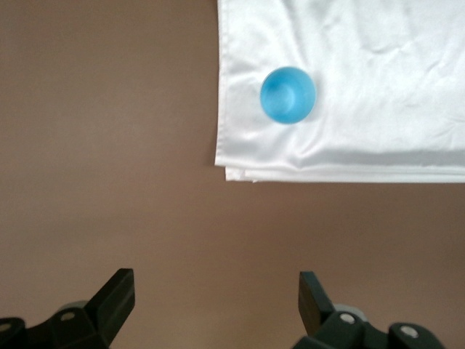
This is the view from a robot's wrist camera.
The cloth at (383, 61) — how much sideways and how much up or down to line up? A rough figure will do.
Right: 246 mm, up: 221 mm.
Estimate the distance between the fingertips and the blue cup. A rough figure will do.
340 mm.
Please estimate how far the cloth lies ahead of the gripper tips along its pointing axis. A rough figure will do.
301 mm.
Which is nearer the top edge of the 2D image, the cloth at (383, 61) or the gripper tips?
The cloth at (383, 61).
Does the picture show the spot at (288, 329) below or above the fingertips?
Below.
